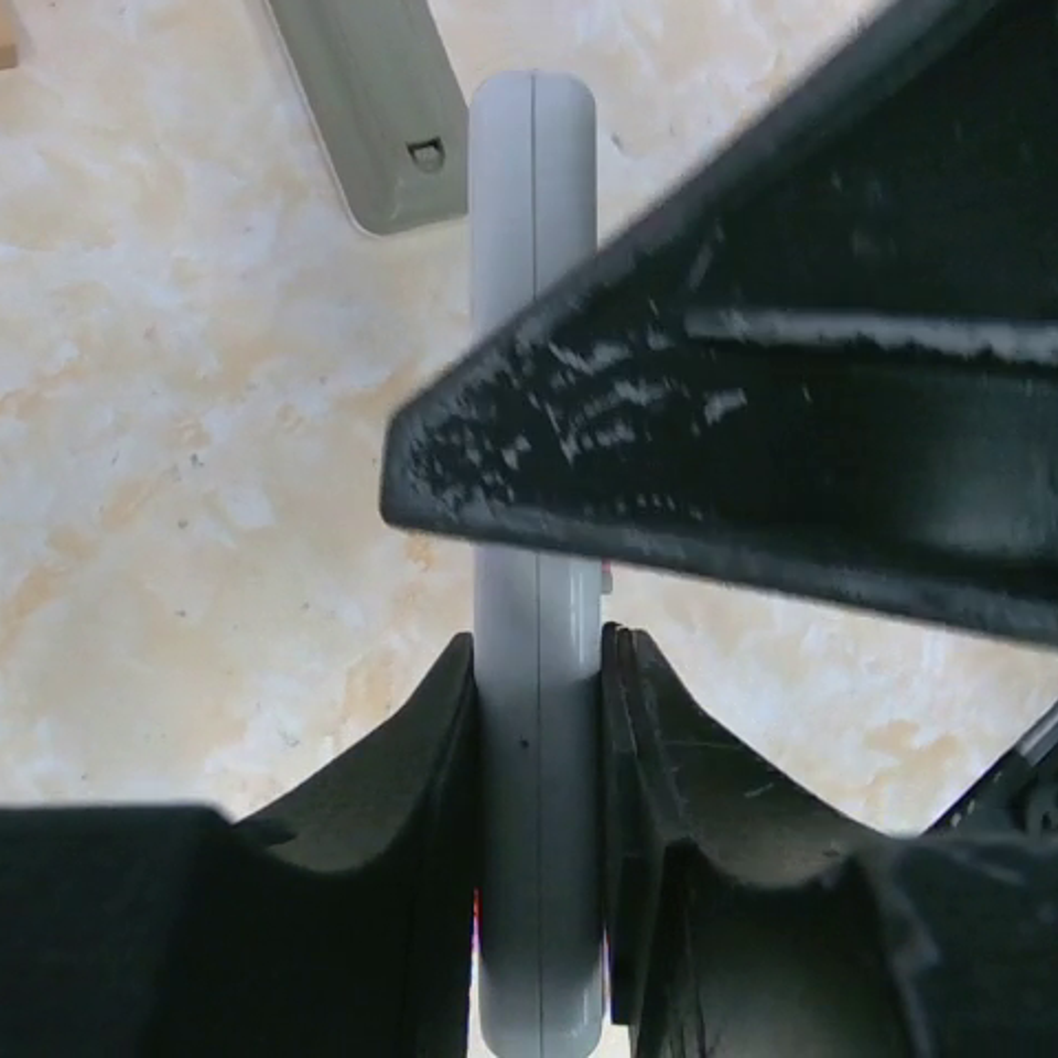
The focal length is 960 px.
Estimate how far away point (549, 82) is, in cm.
12.0
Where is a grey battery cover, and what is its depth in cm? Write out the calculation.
Position in the image: (364, 113)
Edge pixels: (318, 127), (452, 75)
Apparent span = √((452 − 318)² + (127 − 75)²) = 144 px
Actual span ≈ 4.6 cm
Distance = focal length × actual span / apparent span = 960 × 4.6 / 144 = 30.7 cm
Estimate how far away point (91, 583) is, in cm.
26.8
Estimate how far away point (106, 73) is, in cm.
27.9
